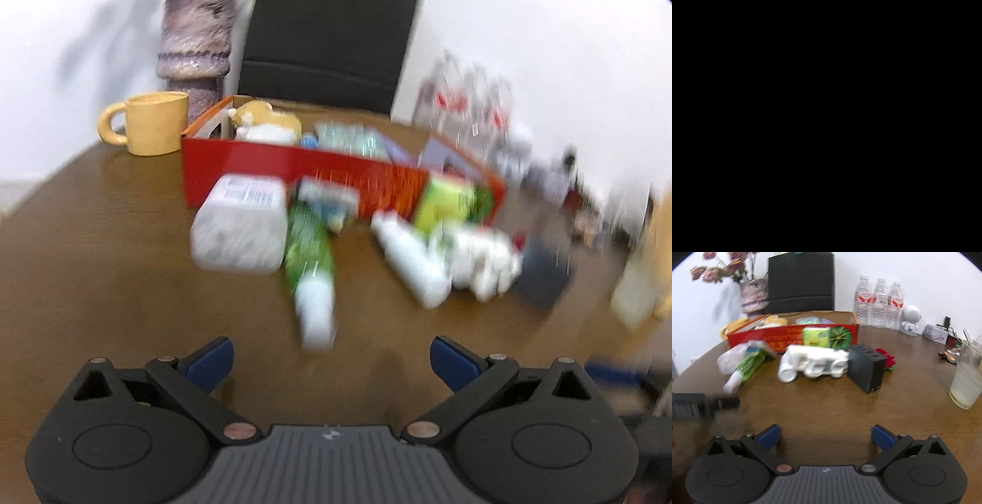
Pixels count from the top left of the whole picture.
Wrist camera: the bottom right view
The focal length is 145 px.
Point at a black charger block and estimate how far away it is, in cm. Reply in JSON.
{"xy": [866, 367], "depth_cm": 19.1}
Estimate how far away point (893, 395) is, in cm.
20.3
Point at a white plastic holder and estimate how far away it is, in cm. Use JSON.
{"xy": [815, 364], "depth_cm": 20.5}
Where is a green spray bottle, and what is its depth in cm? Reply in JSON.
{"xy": [747, 368], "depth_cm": 23.1}
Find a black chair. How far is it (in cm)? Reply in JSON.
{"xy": [800, 281], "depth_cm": 39.5}
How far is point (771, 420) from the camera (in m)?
0.168
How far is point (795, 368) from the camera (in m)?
0.216
